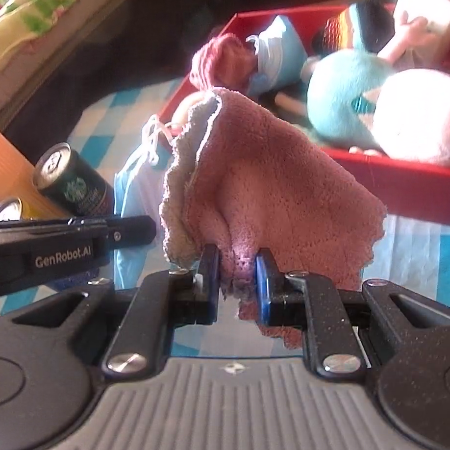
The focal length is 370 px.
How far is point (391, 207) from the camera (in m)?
0.253
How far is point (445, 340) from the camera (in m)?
0.057
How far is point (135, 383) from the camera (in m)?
0.051
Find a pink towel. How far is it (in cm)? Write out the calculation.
Pixel: (248, 185)
Opposite edges: (236, 281), (303, 134)
Size in pixels = √((303 − 236)² + (281 − 134)²) = 162 px
Actual size ≈ 6.2 cm
Depth = focal length × actual size ÷ size in pixels = 370 × 6.2 ÷ 162 = 14.2 cm
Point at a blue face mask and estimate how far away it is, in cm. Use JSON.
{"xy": [139, 182], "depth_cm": 22.6}
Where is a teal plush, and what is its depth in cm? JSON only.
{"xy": [346, 81], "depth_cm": 24.1}
